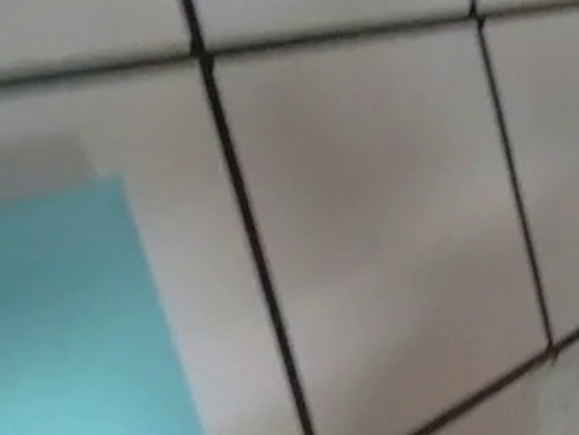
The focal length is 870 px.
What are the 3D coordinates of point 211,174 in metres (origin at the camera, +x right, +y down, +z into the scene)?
(-0.016, -0.009, 0.185)

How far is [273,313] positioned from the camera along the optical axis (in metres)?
0.190

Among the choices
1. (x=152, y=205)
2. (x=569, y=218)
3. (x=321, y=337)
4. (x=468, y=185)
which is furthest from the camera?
(x=569, y=218)

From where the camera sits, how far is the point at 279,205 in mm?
196

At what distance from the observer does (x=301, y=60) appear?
0.206 meters

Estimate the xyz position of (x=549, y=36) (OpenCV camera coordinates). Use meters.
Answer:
(0.081, -0.056, 0.277)

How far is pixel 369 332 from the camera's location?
8.20 inches

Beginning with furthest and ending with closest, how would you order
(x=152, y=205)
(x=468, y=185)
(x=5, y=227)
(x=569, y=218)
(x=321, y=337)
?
(x=569, y=218), (x=468, y=185), (x=321, y=337), (x=152, y=205), (x=5, y=227)

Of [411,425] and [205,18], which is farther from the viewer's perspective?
[411,425]

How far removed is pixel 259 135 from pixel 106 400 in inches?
2.68

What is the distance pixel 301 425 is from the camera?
190 millimetres

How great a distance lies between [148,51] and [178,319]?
5.4cm

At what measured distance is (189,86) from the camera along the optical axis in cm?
18.4

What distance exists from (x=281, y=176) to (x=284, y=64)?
1.01 inches

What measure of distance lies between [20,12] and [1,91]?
1.5cm

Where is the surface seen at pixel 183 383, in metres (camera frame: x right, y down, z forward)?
(-0.021, 0.033, 0.172)

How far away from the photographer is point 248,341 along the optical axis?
185 millimetres

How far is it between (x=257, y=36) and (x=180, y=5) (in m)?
0.020

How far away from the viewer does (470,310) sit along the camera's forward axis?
23.5 cm

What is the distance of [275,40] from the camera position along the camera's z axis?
0.662ft

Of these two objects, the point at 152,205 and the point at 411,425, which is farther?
the point at 411,425

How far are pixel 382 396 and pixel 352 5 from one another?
9.6cm

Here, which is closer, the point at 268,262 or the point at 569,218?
the point at 268,262
